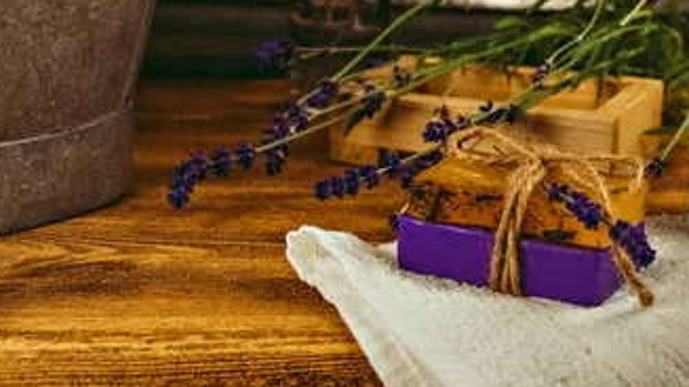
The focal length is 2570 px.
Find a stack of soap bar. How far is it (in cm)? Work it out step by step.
Position in the image: (544, 228)
Edges: (401, 215), (609, 249)
Size in pixels = √((609 − 401)² + (249 − 215)²) = 211 px
Physical size ≈ 7.7 cm
Distance from the camera = focal length × physical size ÷ size in pixels = 2570 × 7.7 ÷ 211 = 93.8 cm
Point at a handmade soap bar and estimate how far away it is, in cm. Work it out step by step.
Position in the image: (542, 215)
Edges: (411, 192), (641, 215)
Size in pixels = √((641 − 411)² + (215 − 192)²) = 231 px
Physical size ≈ 8.5 cm
Distance from the camera = focal length × physical size ÷ size in pixels = 2570 × 8.5 ÷ 231 = 94.6 cm
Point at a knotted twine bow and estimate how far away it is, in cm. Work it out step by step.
Position in the image: (523, 186)
Edges: (456, 133), (654, 297)
Size in pixels = √((654 − 456)² + (297 − 133)²) = 257 px
Physical size ≈ 9.3 cm
Distance from the camera = focal length × physical size ÷ size in pixels = 2570 × 9.3 ÷ 257 = 93.0 cm
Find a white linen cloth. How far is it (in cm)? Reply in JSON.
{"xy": [628, 348], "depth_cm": 88.8}
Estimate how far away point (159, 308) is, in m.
0.923
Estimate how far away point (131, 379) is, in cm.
88.0
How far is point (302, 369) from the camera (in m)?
0.885
